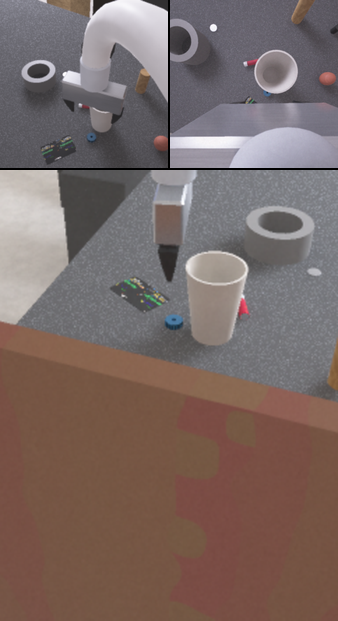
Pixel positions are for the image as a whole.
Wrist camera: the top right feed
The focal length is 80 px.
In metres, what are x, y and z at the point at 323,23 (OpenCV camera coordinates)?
(0.222, -0.193, 0.224)

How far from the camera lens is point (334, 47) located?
223 mm

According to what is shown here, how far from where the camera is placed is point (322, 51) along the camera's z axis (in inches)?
9.02

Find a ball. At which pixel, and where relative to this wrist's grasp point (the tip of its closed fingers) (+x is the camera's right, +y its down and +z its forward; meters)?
(327, 78), offset (0.180, -0.052, 0.044)

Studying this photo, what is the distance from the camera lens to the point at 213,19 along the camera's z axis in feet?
0.88

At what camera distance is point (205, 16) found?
27.2cm

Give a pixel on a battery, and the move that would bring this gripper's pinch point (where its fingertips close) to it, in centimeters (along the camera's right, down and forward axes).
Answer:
[250, 62], offset (-3.9, -10.3, 9.2)

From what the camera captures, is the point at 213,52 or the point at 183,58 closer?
the point at 183,58

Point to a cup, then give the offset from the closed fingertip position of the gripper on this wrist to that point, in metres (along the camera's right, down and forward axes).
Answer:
(276, 71), offset (0.043, -0.077, 0.093)

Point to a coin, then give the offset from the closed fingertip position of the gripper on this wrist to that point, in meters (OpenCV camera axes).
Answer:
(213, 28), offset (-0.159, -0.217, 0.113)

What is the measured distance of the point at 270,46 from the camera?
25.0 centimetres

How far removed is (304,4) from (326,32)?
0.13 meters

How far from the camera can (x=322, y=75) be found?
0.21 meters

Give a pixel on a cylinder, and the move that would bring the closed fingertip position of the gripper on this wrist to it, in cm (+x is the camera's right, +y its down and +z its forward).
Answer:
(301, 10), offset (9.3, -22.7, 3.4)

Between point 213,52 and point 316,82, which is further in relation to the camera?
point 213,52

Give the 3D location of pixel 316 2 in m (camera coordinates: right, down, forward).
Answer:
(0.197, -0.257, 0.223)

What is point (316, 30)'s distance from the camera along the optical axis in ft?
0.75

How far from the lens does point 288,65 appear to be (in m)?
0.17

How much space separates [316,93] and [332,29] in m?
0.21

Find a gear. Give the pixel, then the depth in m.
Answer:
(267, 94), 0.251 m

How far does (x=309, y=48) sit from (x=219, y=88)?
0.33 m

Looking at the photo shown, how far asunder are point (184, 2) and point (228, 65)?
242 mm
